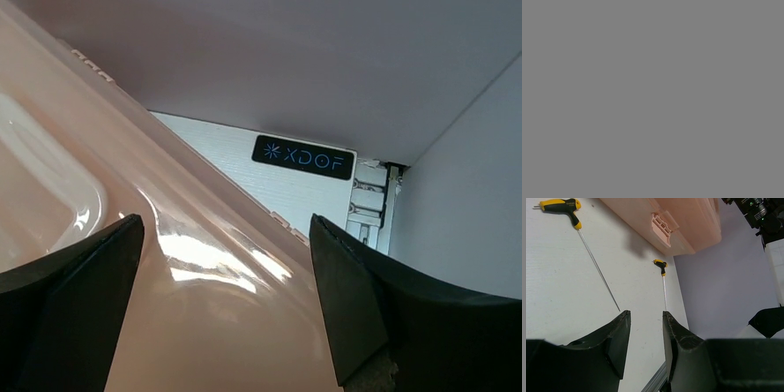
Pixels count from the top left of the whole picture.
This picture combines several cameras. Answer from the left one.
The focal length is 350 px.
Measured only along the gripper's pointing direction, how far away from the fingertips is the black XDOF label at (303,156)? About 19 cm along the axis.
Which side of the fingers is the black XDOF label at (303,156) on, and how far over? 8 cm to the right.
